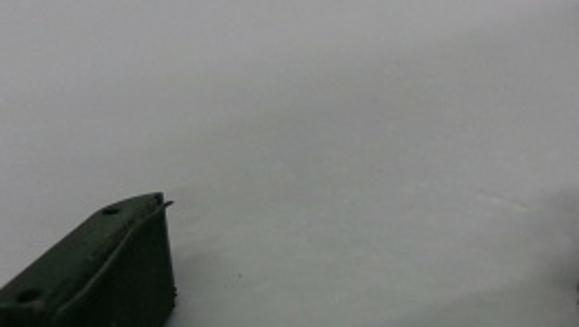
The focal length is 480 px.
Please determine how far apart the spot at column 323, row 215 and the spot at column 462, row 51 are. Answer in centimeters. Answer in JSON.
=> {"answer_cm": 6.1}
Next, the distance between the spot at column 551, row 286 and the spot at column 319, row 248. Answer in centimeters. Answer in JSON.
=> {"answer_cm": 4.9}
What's the depth of the spot at column 462, row 51 in this frame? Answer in centimeters. Answer in JSON.
=> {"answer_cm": 12.7}
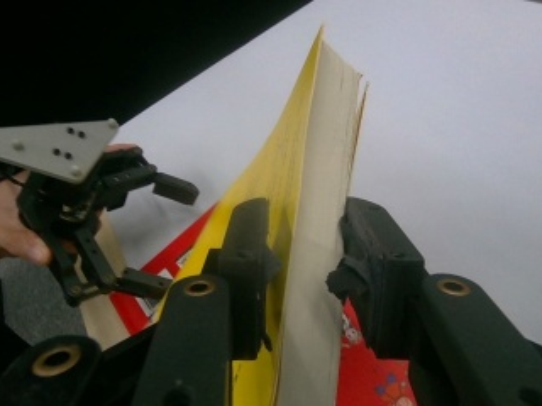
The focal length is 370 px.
Please determine how far apart the spot at column 464, row 56 and the spot at column 405, row 178 are. Answer in centimeters. Answer in JSON.
=> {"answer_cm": 16.8}
Next, the distance between the spot at column 197, row 82 and the spot at column 97, row 213. Answer in centimeters. Answer in JSON.
=> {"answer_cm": 27.3}
What's the depth of the spot at column 249, row 80 in this frame? Answer in centimeters. Answer in JSON.
=> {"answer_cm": 47.0}
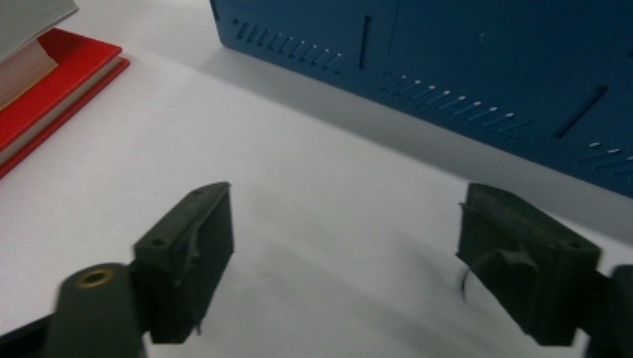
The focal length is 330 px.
Please determine how far apart the spot at column 85, row 193 and the spot at column 518, row 193 are. Answer in centimeters. Answer in JSON.
=> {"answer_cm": 17.6}
Next, the distance between the spot at column 490, row 261 and the spot at column 105, row 67. Answer in centimeters. Answer in JSON.
=> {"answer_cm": 18.4}
What's the depth of the spot at column 488, row 38 in this frame? Answer in centimeters. Answer in JSON.
=> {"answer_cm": 10.9}
